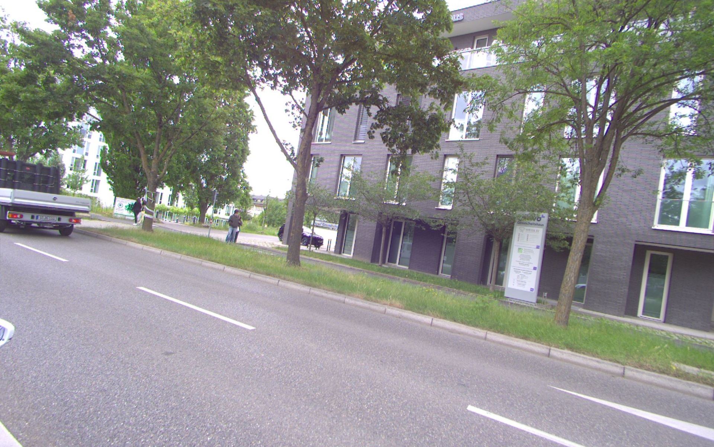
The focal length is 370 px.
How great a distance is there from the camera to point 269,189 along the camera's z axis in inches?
1636

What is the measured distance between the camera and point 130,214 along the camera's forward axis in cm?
2760

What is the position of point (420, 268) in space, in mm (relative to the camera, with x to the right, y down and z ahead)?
(3535, 1877, 20858)

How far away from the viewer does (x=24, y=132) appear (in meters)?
23.0

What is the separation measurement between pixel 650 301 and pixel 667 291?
712 millimetres

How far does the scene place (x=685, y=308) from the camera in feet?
46.5

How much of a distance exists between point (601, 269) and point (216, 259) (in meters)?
14.5

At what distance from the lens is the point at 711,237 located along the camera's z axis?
12.9 metres

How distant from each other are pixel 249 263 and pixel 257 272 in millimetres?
1341

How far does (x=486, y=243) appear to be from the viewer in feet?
58.8

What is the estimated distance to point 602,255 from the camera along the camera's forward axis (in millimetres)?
14721

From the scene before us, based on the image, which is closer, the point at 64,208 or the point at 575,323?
the point at 575,323

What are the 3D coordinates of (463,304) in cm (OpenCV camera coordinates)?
(252, 164, 878)

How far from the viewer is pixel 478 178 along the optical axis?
1514cm

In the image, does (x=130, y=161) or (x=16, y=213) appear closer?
(x=16, y=213)

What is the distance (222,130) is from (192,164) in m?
19.2

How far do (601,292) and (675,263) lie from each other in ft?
10.0

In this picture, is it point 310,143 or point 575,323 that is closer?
point 575,323

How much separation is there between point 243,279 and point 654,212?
14.9 m

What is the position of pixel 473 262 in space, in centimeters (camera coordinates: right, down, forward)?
(557, 133, 1770)

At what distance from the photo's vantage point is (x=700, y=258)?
14062 mm

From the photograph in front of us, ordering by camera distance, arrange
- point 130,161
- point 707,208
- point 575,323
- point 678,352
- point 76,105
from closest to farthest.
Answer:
point 678,352, point 575,323, point 707,208, point 76,105, point 130,161

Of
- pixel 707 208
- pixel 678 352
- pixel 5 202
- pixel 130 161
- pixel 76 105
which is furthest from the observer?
pixel 130 161
